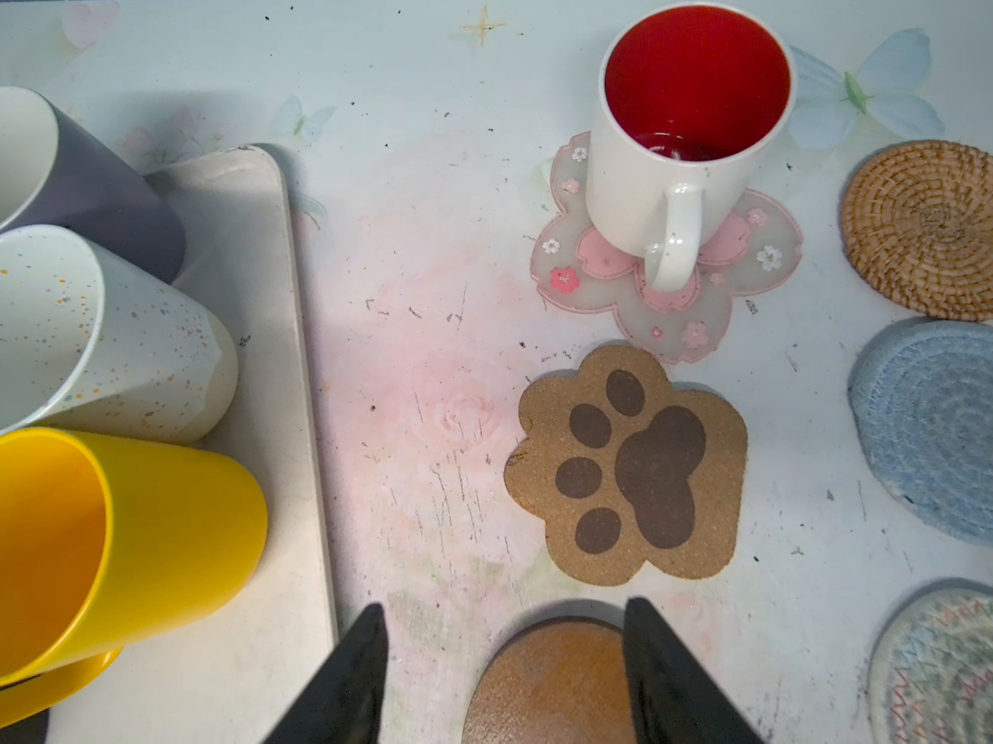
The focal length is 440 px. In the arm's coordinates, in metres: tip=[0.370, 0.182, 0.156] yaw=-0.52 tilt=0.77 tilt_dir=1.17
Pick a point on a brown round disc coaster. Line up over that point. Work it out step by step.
Brown round disc coaster: pixel (945, 220)
Spot straight below the gripper: (527, 559)
Gap right in the picture ≈ 0.244 m
Gap up in the picture ≈ 0.175 m
Picture right, in the arm's axes = (cos(yaw), sin(yaw)) = (cos(-0.52), sin(-0.52)) = (0.868, -0.497)
Picture up, in the arm's axes = (-sin(yaw), cos(yaw)) = (0.497, 0.868)
Move = gap right × picture right + gap up × picture up = 0.244 × (0.868, -0.497) + 0.175 × (0.497, 0.868) = (0.299, 0.031) m
Target = tip + move = (0.370, 0.182) + (0.299, 0.031) = (0.669, 0.213) m
Distance to move = √(0.299² + 0.031²) = 0.301 m
Already lined up (within 0.02 m)? 0.301 ≥ 0.02, so no
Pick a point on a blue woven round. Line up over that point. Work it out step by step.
Blue woven round: pixel (975, 425)
Spot straight below the gripper: (527, 559)
Gap right in the picture ≈ 0.230 m
Gap up in the picture ≈ 0.064 m
Picture right, in the arm's axes = (cos(yaw), sin(yaw)) = (cos(-0.52), sin(-0.52)) = (0.868, -0.497)
Picture up, in the arm's axes = (-sin(yaw), cos(yaw)) = (0.497, 0.868)
Move = gap right × picture right + gap up × picture up = 0.230 × (0.868, -0.497) + 0.064 × (0.497, 0.868) = (0.231, -0.059) m
Target = tip + move = (0.370, 0.182) + (0.231, -0.059) = (0.601, 0.123) m
Distance to move = √(0.231² + (-0.059)²) = 0.238 m
Already lined up (within 0.02 m)? 0.238 ≥ 0.02, so no
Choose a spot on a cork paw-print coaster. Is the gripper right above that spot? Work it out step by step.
Cork paw-print coaster: pixel (626, 467)
Spot straight below the gripper: (527, 559)
Gap right in the picture ≈ 0.054 m
Gap up in the picture ≈ 0.044 m
Picture right, in the arm's axes = (cos(yaw), sin(yaw)) = (cos(-0.52), sin(-0.52)) = (0.868, -0.497)
Picture up, in the arm's axes = (-sin(yaw), cos(yaw)) = (0.497, 0.868)
Move = gap right × picture right + gap up × picture up = 0.054 × (0.868, -0.497) + 0.044 × (0.497, 0.868) = (0.069, 0.011) m
Target = tip + move = (0.370, 0.182) + (0.069, 0.011) = (0.439, 0.193) m
Distance to move = √(0.069² + 0.011²) = 0.070 m
Lined up (within 0.02 m)? 0.070 ≥ 0.02, so no
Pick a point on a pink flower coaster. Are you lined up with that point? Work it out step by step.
Pink flower coaster: pixel (591, 279)
Spot straight below the gripper: (527, 559)
Gap right in the picture ≈ 0.042 m
Gap up in the picture ≈ 0.150 m
Picture right, in the arm's axes = (cos(yaw), sin(yaw)) = (cos(-0.52), sin(-0.52)) = (0.868, -0.497)
Picture up, in the arm's axes = (-sin(yaw), cos(yaw)) = (0.497, 0.868)
Move = gap right × picture right + gap up × picture up = 0.042 × (0.868, -0.497) + 0.150 × (0.497, 0.868) = (0.111, 0.109) m
Target = tip + move = (0.370, 0.182) + (0.111, 0.109) = (0.481, 0.291) m
Distance to move = √(0.111² + 0.109²) = 0.156 m
Lined up (within 0.02 m)? 0.156 ≥ 0.02, so no
